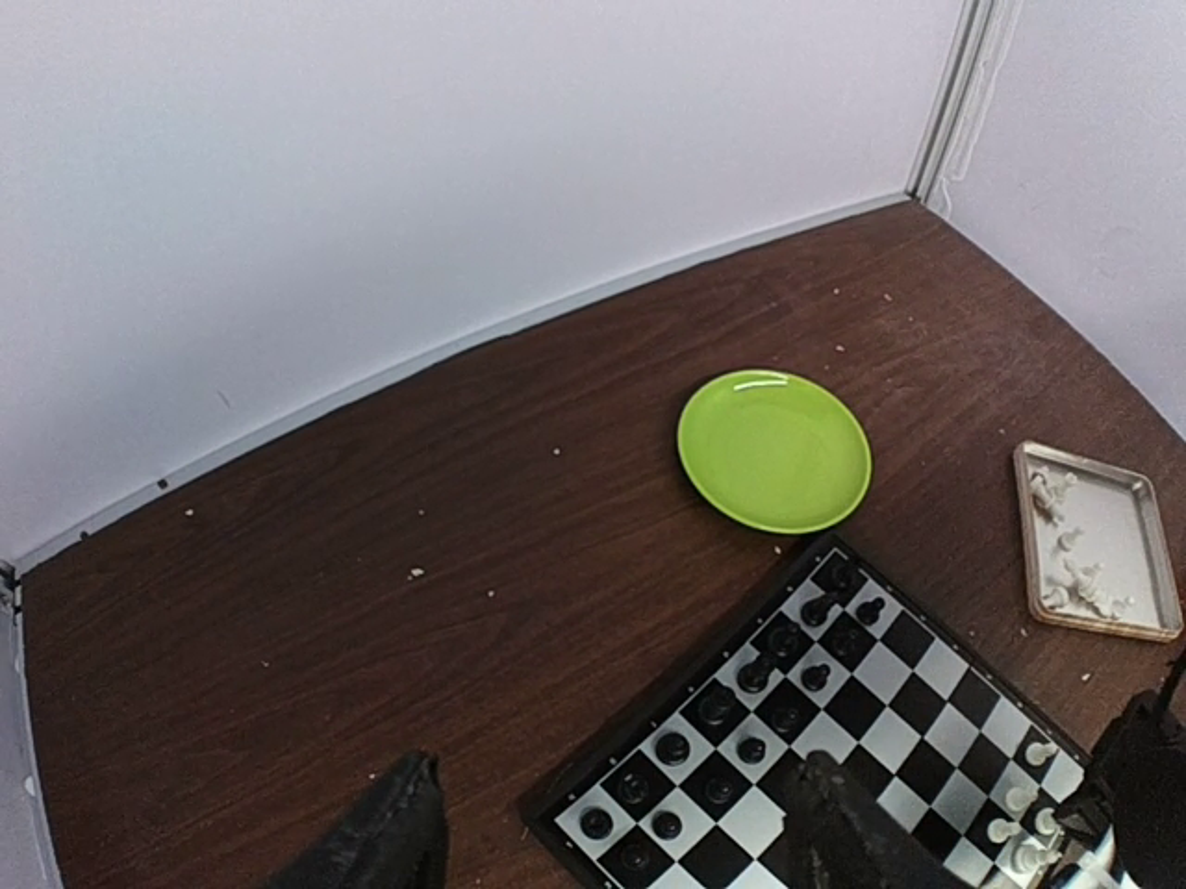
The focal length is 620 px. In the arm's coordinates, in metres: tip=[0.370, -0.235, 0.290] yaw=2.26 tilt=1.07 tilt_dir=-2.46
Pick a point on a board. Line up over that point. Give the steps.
Board: at (916, 717)
Spot straight below the gripper: (609, 844)
Error right in the picture ≈ 0.193 m
Error up in the picture ≈ 0.064 m
Picture right, in the arm's axes = (cos(yaw), sin(yaw)) = (cos(2.26), sin(2.26)) = (-0.636, 0.772)
Picture up, in the arm's axes = (-sin(yaw), cos(yaw)) = (-0.772, -0.636)
Move = error right × picture right + error up × picture up = 0.193 × (-0.636, 0.772) + 0.064 × (-0.772, -0.636) = (-0.172, 0.108) m
New position = tip + move = (0.370, -0.235) + (-0.172, 0.108) = (0.198, -0.127) m
Distance to move = √((-0.172)² + 0.108²) = 0.203 m
Already lined up (within 0.02 m)? 0.203 ≥ 0.02, so no
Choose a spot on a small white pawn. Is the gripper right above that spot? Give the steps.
Small white pawn: at (1040, 754)
Spot straight below the gripper: (609, 844)
Error right in the picture ≈ 0.286 m
Error up in the picture ≈ 0.025 m
Picture right, in the arm's axes = (cos(yaw), sin(yaw)) = (cos(2.26), sin(2.26)) = (-0.636, 0.772)
Picture up, in the arm's axes = (-sin(yaw), cos(yaw)) = (-0.772, -0.636)
Move = error right × picture right + error up × picture up = 0.286 × (-0.636, 0.772) + 0.025 × (-0.772, -0.636) = (-0.201, 0.205) m
New position = tip + move = (0.370, -0.235) + (-0.201, 0.205) = (0.169, -0.030) m
Distance to move = √((-0.201)² + 0.205²) = 0.287 m
Lined up (within 0.02 m)? 0.287 ≥ 0.02, so no
